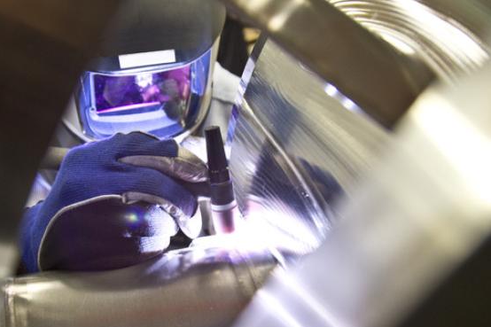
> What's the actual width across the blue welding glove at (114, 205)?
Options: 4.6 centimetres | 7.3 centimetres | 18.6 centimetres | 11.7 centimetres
11.7 centimetres
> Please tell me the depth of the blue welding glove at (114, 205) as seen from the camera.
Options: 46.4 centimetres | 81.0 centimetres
81.0 centimetres
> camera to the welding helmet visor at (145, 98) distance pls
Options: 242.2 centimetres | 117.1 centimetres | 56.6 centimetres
117.1 centimetres
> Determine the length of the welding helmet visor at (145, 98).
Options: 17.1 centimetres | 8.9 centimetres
17.1 centimetres
